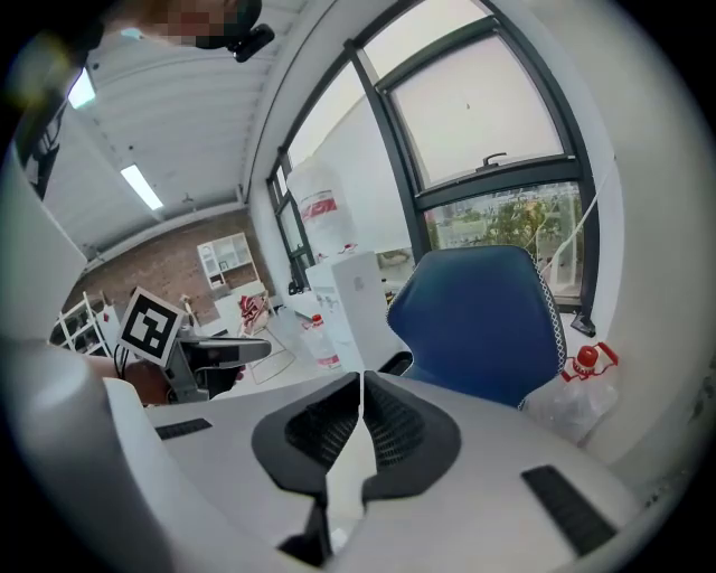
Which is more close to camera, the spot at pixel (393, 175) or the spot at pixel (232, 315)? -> It looks like the spot at pixel (393, 175) is nearer.
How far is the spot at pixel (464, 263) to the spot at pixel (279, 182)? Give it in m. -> The distance is about 3.19 m.
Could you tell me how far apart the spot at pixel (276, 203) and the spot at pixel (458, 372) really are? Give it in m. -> ~3.49 m
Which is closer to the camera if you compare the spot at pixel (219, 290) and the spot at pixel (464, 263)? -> Pretty sure it's the spot at pixel (464, 263).
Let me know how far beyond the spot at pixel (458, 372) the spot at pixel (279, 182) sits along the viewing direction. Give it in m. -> The gap is 2.08 m.
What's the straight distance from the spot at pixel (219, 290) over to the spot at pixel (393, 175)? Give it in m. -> Around 3.75 m.
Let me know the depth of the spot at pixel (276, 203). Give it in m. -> It's about 2.78 m away.
